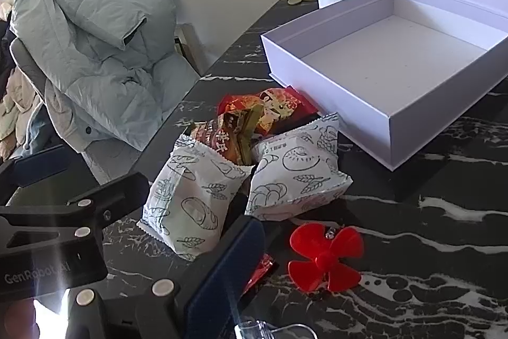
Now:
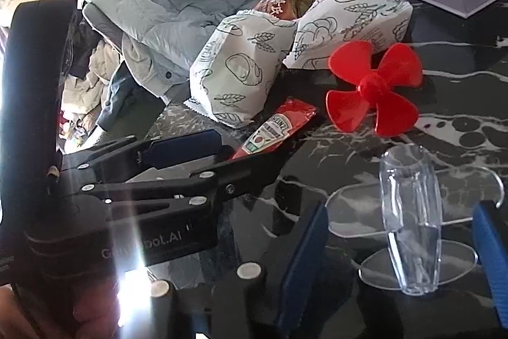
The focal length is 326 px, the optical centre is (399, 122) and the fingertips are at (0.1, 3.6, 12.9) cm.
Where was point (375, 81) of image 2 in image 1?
[328, 258]
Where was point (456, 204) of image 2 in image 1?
out of view
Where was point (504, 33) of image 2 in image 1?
[424, 192]
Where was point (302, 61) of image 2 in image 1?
[255, 214]
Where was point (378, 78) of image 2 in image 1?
[331, 255]
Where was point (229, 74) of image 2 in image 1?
[186, 217]
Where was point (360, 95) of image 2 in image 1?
[316, 265]
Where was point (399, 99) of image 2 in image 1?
[346, 269]
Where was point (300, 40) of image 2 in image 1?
[253, 200]
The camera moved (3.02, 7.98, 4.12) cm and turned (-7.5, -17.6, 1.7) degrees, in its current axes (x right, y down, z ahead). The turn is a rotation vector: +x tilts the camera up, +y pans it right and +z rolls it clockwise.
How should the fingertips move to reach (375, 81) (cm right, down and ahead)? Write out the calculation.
In image 1: (328, 258)
Lens distortion: too large to triangulate
Depth ≈ 16.1 cm
Right of the camera = (x - centre x) * depth / focal length = (375 - 399) * 16.1 / 326 = -1.2 cm
Down from the camera = (y - centre y) * depth / focal length = (81 - 122) * 16.1 / 326 = -2.0 cm
From the fingertips = (right, down, depth) - fingertips = (-1.2, -2.0, 16.1) - (0.1, 3.6, 12.9) = (-1.3, -5.6, 3.2) cm
Between the fingers? no
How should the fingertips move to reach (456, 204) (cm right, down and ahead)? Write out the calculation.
In image 1: out of view, so can't triangulate
Depth ≈ 13.6 cm
Right of the camera ≈ 2.5 cm
Down from the camera ≈ 3.6 cm
From the fingertips = (right, down, depth) - fingertips = (2.5, 3.6, 13.6) - (0.1, 3.6, 12.9) = (2.4, 0.0, 0.7) cm
Between the fingers? maybe
